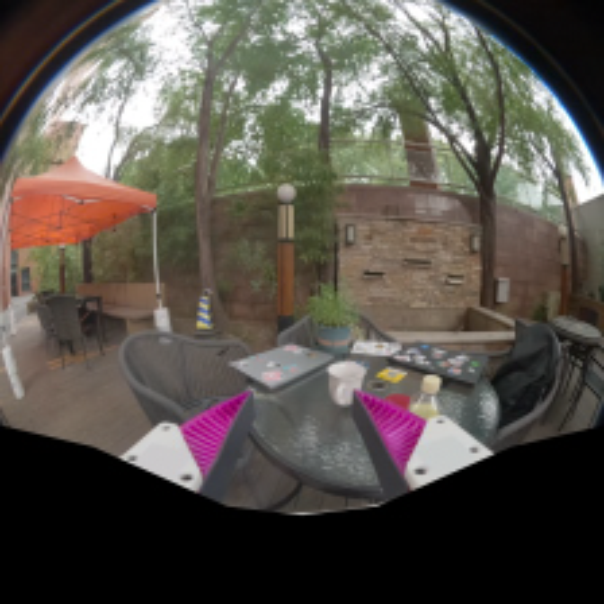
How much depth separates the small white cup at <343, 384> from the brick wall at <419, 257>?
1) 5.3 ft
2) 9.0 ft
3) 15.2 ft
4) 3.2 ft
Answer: 2
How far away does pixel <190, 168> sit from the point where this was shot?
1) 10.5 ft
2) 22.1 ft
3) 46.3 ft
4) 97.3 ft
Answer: 1
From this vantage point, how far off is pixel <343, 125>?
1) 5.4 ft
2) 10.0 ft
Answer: 2
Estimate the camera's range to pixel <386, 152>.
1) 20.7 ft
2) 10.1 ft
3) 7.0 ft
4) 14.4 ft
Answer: 2
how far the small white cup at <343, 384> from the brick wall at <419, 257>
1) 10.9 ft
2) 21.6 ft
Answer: 1
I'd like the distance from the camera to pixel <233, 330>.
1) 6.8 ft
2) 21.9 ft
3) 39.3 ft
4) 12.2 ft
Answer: 4
